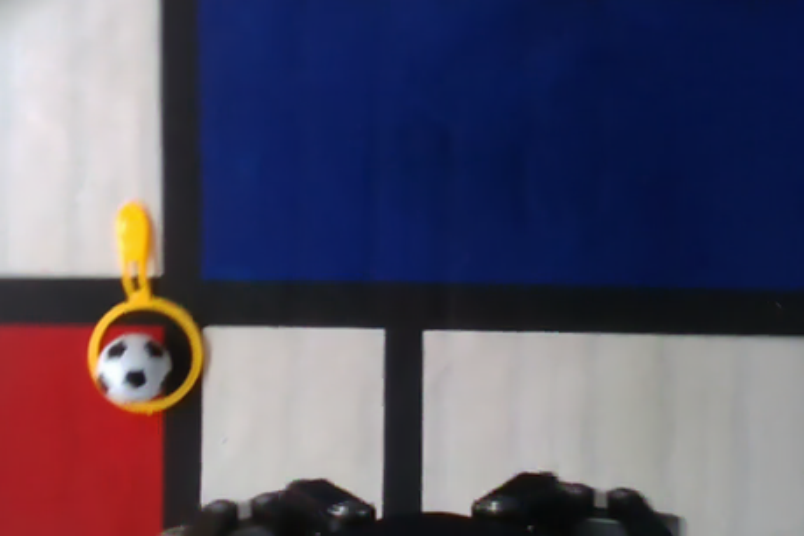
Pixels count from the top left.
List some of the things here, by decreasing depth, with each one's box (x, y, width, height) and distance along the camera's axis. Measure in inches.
yellow plastic ring: [88, 294, 117, 121]; 16.7 in
small soccer ball: [96, 333, 76, 72]; 15.5 in

